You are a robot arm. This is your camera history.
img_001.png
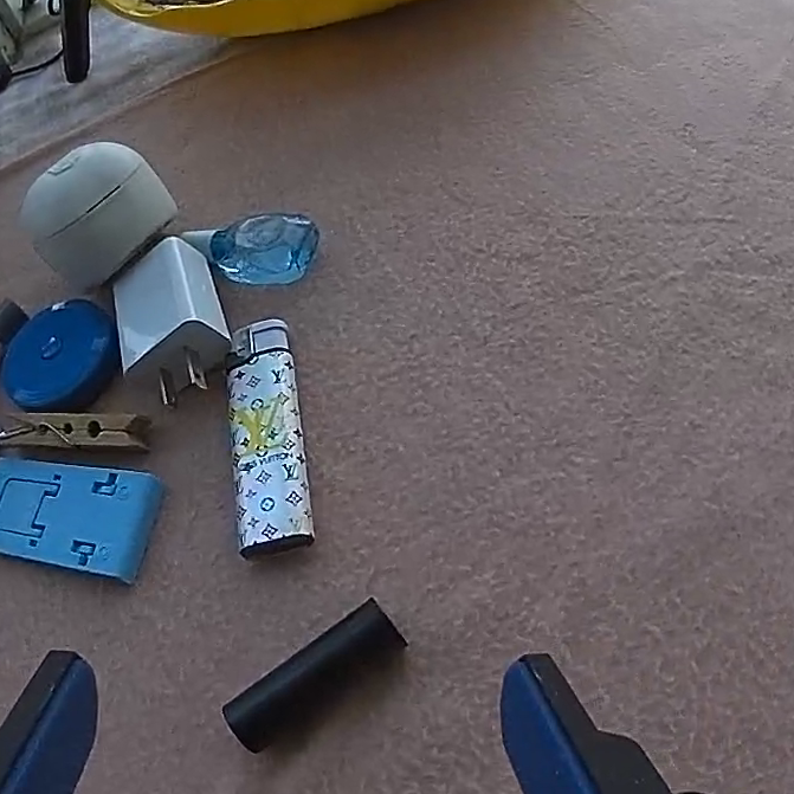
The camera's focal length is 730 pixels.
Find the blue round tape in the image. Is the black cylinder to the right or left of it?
right
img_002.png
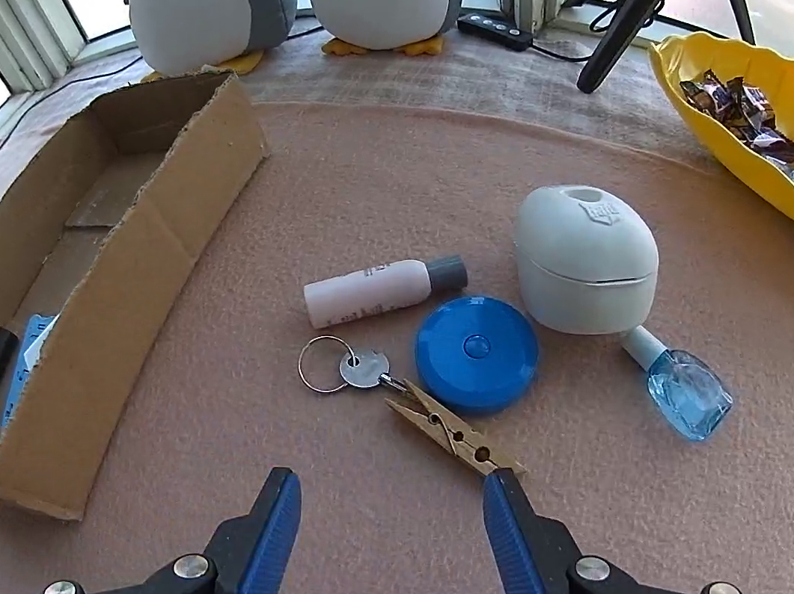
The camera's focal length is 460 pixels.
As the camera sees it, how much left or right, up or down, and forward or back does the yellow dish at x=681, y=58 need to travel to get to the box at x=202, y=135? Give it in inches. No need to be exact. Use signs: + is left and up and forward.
12, -4, -1
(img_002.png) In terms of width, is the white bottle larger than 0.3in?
yep
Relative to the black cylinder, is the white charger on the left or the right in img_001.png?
left
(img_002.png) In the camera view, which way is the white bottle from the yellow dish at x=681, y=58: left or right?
left
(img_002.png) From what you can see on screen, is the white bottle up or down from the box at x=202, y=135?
down
